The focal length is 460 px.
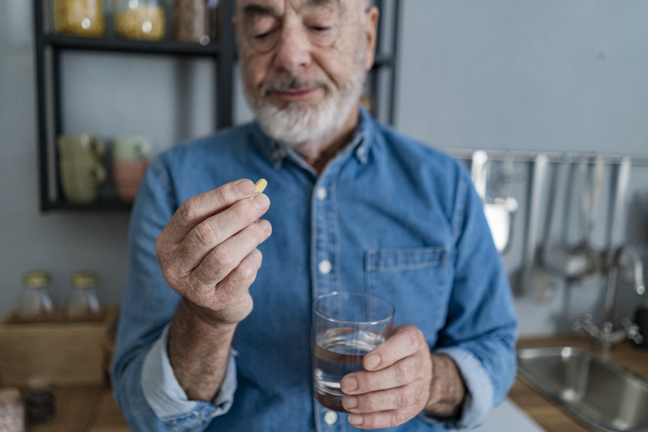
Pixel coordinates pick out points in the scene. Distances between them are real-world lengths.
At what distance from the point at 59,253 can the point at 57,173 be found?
0.23 m

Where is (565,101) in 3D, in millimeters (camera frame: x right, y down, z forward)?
(277, -131, 531)

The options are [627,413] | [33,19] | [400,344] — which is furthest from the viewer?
[33,19]

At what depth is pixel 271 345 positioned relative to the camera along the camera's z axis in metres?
0.71

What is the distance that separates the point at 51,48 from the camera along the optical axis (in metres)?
1.07

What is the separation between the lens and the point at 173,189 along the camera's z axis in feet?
2.46

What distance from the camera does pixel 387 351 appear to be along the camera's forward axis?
454 millimetres

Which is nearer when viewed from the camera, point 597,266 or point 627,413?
point 627,413

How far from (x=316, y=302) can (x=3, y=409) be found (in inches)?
10.9

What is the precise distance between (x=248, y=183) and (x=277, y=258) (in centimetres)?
36

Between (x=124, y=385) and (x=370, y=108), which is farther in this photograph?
(x=370, y=108)

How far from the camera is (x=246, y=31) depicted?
0.71 meters

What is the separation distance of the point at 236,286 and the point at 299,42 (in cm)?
41

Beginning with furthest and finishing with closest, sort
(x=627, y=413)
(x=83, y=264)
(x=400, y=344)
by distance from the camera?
(x=83, y=264)
(x=627, y=413)
(x=400, y=344)

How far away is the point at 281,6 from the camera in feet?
2.16

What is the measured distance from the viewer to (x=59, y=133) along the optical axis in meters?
1.12

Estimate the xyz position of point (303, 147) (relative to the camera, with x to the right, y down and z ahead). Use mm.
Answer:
(-35, -114, 766)

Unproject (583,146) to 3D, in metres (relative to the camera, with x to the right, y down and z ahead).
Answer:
(0.30, -0.08, 0.54)

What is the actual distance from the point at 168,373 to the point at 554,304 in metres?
1.18

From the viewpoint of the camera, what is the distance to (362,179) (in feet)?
2.61

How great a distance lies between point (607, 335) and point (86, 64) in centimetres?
124

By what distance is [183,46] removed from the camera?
3.47 feet

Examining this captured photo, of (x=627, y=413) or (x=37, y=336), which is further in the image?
(x=37, y=336)
